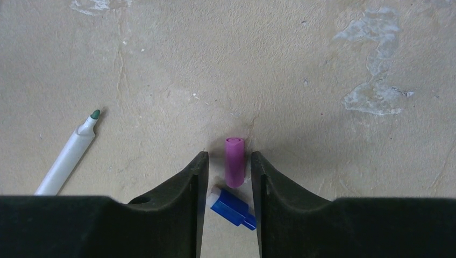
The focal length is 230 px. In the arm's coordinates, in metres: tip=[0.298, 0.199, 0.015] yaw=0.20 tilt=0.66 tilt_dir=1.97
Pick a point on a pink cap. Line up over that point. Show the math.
Pink cap: pixel (235, 158)
Where the gripper would land: (229, 156)
Offset right in the image ≈ 0.004 m
Offset up in the image ≈ 0.000 m
Image right, in the arm's axes = (cos(yaw), sin(yaw)) = (cos(0.20), sin(0.20)) = (0.980, 0.199)
Image up, in the arm's axes = (-sin(yaw), cos(yaw)) = (-0.199, 0.980)
Move = offset right · image right + offset up · image up = 0.004 · (0.980, 0.199) + 0.000 · (-0.199, 0.980) = (0.004, 0.001) m
Target = tip + move = (0.298, 0.199) + (0.004, 0.001) = (0.302, 0.200) m
Length of the move = √(0.004² + 0.001²) = 0.004 m
Lined up already (within 0.02 m)? 0.004 < 0.02, so yes
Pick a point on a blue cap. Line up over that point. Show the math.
Blue cap: pixel (223, 202)
Where the gripper would land: (229, 156)
Offset right in the image ≈ -0.003 m
Offset up in the image ≈ -0.030 m
Image right, in the arm's axes = (cos(yaw), sin(yaw)) = (cos(0.20), sin(0.20)) = (0.980, 0.199)
Image up, in the arm's axes = (-sin(yaw), cos(yaw)) = (-0.199, 0.980)
Move = offset right · image right + offset up · image up = -0.003 · (0.980, 0.199) + (-0.030) · (-0.199, 0.980) = (0.003, -0.030) m
Target = tip + move = (0.298, 0.199) + (0.003, -0.030) = (0.301, 0.169) m
Length of the move = √(0.003² + (-0.030)²) = 0.030 m
Lined up already (within 0.02 m)? 0.030 ≥ 0.02, so no
